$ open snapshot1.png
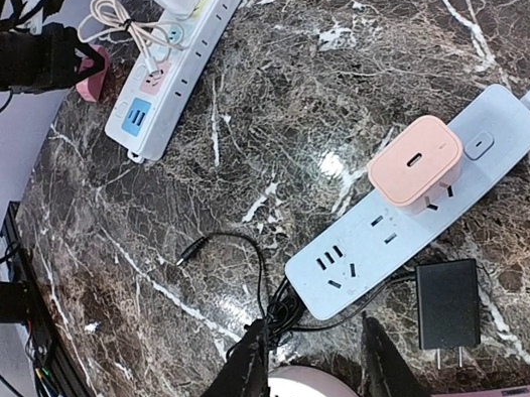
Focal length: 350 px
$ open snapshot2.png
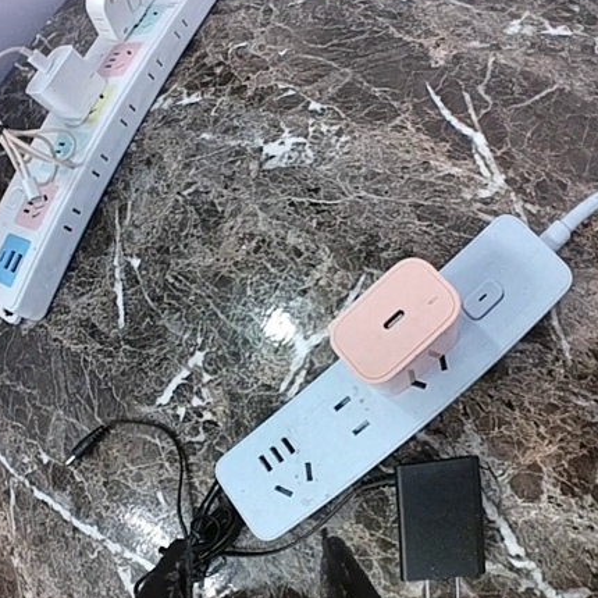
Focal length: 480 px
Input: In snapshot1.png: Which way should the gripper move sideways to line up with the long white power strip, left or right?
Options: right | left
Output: left
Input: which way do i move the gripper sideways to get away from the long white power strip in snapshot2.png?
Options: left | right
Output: right
